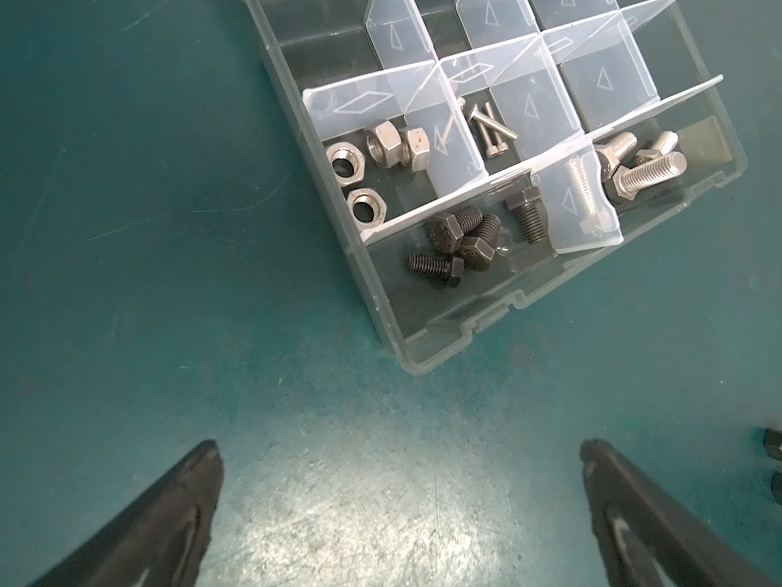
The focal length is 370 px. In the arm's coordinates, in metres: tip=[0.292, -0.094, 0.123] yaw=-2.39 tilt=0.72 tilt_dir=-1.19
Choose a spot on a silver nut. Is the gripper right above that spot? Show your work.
Silver nut: at (383, 136)
Spot straight below the gripper: (332, 399)
Offset right in the picture ≈ 0.019 m
Offset up in the picture ≈ 0.135 m
Picture right, in the arm's axes = (cos(yaw), sin(yaw)) = (cos(-2.39), sin(-2.39)) = (-0.731, -0.683)
Picture up, in the arm's axes = (-sin(yaw), cos(yaw)) = (0.683, -0.731)
Move = offset right · picture right + offset up · picture up = 0.019 · (-0.731, -0.683) + 0.135 · (0.683, -0.731) = (0.078, -0.112) m
Goal = tip + move = (0.292, -0.094) + (0.078, -0.112) = (0.370, -0.206) m
Length of the move = √(0.078² + (-0.112)²) = 0.136 m
Lined up (within 0.02 m)? 0.136 ≥ 0.02, so no
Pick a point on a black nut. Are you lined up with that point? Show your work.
Black nut: at (781, 442)
Spot straight below the gripper: (332, 399)
Offset right in the picture ≈ 0.348 m
Offset up in the picture ≈ -0.047 m
Picture right, in the arm's axes = (cos(yaw), sin(yaw)) = (cos(-2.39), sin(-2.39)) = (-0.731, -0.683)
Picture up, in the arm's axes = (-sin(yaw), cos(yaw)) = (0.683, -0.731)
Move = offset right · picture right + offset up · picture up = 0.348 · (-0.731, -0.683) + (-0.047) · (0.683, -0.731) = (-0.286, -0.203) m
Goal = tip + move = (0.292, -0.094) + (-0.286, -0.203) = (0.006, -0.297) m
Length of the move = √((-0.286)² + (-0.203)²) = 0.351 m
Lined up (within 0.02 m)? 0.351 ≥ 0.02, so no
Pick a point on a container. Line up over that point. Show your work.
Container: at (456, 5)
Spot straight below the gripper: (332, 399)
Offset right in the picture ≈ 0.078 m
Offset up in the picture ≈ 0.247 m
Picture right, in the arm's axes = (cos(yaw), sin(yaw)) = (cos(-2.39), sin(-2.39)) = (-0.731, -0.683)
Picture up, in the arm's axes = (-sin(yaw), cos(yaw)) = (0.683, -0.731)
Move = offset right · picture right + offset up · picture up = 0.078 · (-0.731, -0.683) + 0.247 · (0.683, -0.731) = (0.112, -0.234) m
Goal = tip + move = (0.292, -0.094) + (0.112, -0.234) = (0.404, -0.328) m
Length of the move = √(0.112² + (-0.234)²) = 0.259 m
Lined up to begin with (within 0.02 m)? 0.259 ≥ 0.02, so no
